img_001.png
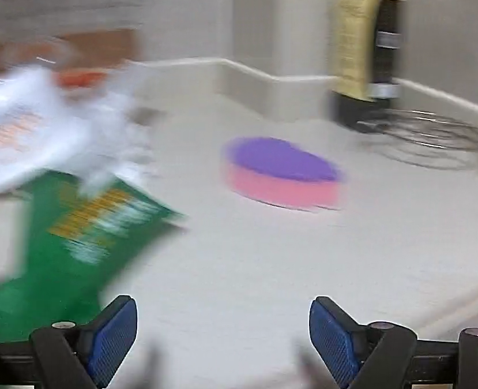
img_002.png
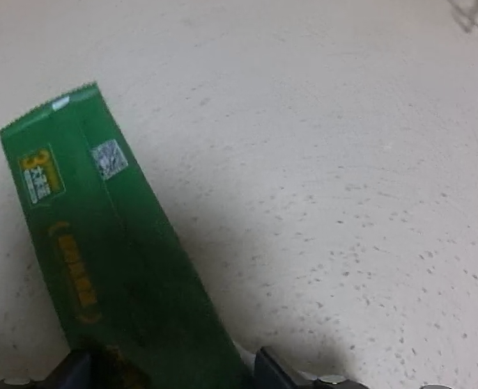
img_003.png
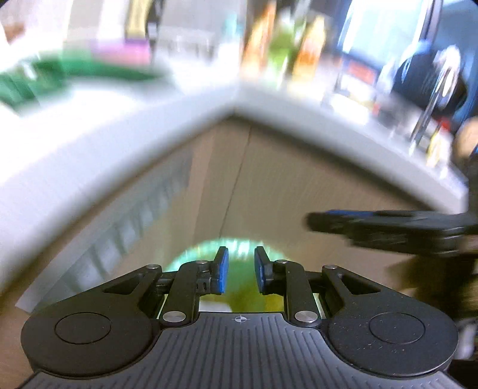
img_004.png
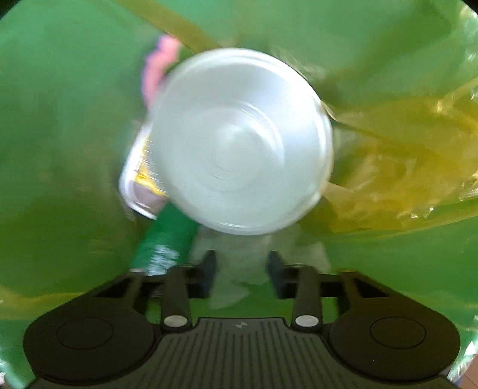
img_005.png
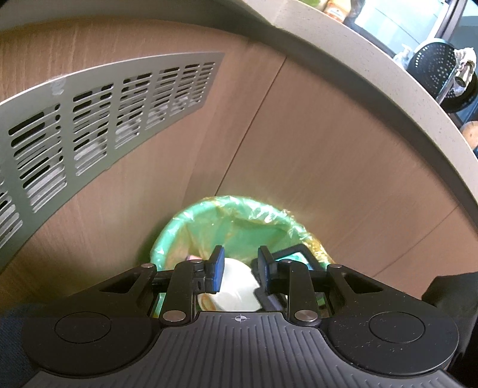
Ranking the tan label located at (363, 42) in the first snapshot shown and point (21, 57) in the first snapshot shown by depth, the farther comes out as point (21, 57) in the first snapshot shown.
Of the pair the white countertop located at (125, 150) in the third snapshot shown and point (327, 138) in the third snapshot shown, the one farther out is point (327, 138) in the third snapshot shown.
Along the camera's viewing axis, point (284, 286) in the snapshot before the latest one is 9.3 cm out.
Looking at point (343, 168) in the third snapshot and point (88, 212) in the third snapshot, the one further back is point (343, 168) in the third snapshot.
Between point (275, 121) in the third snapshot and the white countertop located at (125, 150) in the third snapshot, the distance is 23.3 cm.
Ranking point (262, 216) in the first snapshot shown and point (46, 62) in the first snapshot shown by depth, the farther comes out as point (46, 62) in the first snapshot shown.
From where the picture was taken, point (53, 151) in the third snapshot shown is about 8.7 cm away.
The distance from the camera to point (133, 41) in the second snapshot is 27.4 cm.
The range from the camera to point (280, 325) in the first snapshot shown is 22.4 cm.
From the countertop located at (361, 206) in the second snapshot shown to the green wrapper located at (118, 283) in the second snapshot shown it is 11.4 cm.
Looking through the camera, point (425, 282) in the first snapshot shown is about 25.7 cm away.
